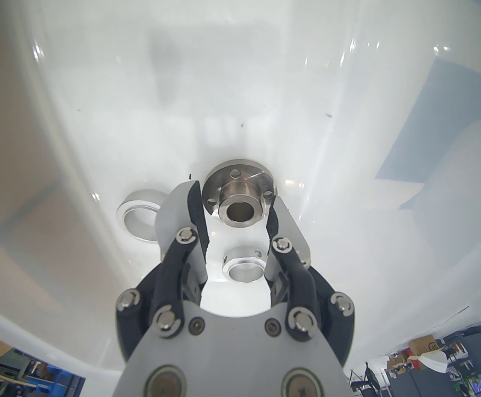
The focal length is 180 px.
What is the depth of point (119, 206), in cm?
13.6
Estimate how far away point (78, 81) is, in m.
0.096
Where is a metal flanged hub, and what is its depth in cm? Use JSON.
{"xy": [239, 190], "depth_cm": 11.5}
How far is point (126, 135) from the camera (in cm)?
11.5
